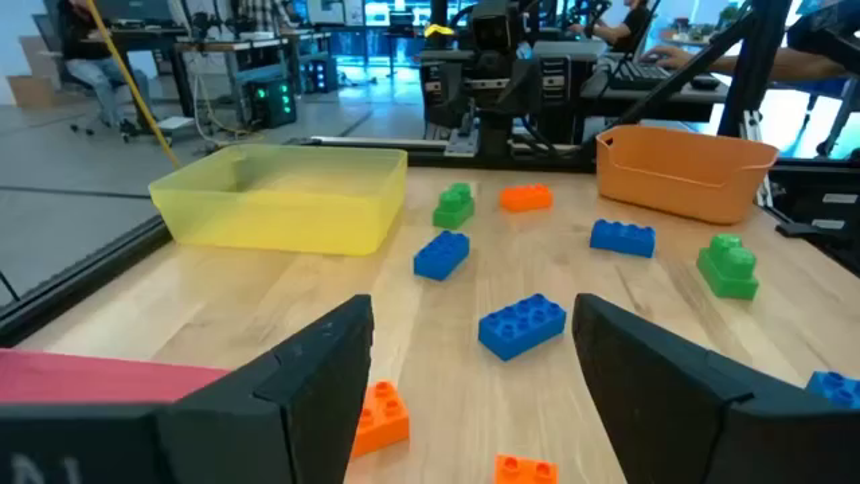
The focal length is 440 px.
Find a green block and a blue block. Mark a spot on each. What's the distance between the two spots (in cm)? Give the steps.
Green block: pixel (727, 261), depth ≈ 38.8 cm
Blue block: pixel (515, 328), depth ≈ 32.4 cm
Difference across the image ≈ 20.9 cm
Depth difference = 38.8 − 32.4 = 6.4 cm
Straight-line distance = √(difference across the image² + depth difference²) = √(20.9² + 6.4²) = 21.9 cm
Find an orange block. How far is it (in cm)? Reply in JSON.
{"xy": [383, 421], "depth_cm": 25.0}
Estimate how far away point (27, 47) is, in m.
4.540
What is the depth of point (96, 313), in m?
0.368
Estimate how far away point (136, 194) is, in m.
3.092
